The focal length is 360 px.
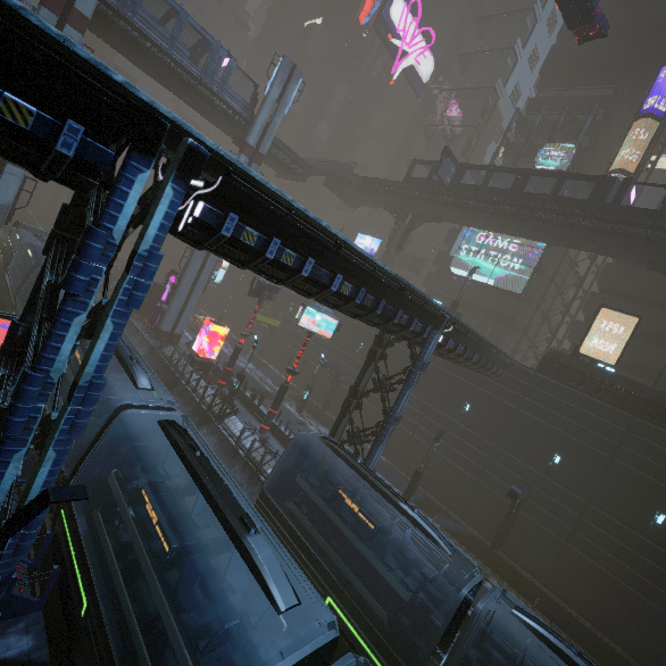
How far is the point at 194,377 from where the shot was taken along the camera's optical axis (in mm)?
27411

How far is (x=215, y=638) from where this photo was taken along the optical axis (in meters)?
6.75

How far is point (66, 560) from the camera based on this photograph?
996cm

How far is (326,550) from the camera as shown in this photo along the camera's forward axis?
513 inches

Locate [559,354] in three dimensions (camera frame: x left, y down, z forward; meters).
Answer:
(-16.27, 1.46, 25.76)

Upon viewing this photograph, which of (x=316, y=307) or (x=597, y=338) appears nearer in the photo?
(x=316, y=307)

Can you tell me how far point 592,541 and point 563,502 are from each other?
2.35 meters

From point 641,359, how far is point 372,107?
65.8 meters

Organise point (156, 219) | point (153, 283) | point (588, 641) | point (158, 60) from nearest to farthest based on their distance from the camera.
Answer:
1. point (156, 219)
2. point (588, 641)
3. point (158, 60)
4. point (153, 283)

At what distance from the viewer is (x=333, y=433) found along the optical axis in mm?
19425

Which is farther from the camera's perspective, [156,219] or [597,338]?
[597,338]

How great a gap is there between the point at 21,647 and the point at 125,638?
102 inches

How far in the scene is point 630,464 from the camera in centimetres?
2153

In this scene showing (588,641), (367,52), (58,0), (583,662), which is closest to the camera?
(583,662)

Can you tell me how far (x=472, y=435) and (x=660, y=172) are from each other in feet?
256

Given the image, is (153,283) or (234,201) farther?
(153,283)

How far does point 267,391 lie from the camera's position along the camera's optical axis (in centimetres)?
3384

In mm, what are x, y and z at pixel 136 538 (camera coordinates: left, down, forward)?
(4450, 4645, 8536)

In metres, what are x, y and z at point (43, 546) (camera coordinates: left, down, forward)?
(7.93, 5.82, 10.37)

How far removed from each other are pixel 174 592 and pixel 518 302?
38498mm

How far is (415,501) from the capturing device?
85.3 ft

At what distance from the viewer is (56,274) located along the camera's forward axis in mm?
8251

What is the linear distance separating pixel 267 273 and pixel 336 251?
2.12 metres
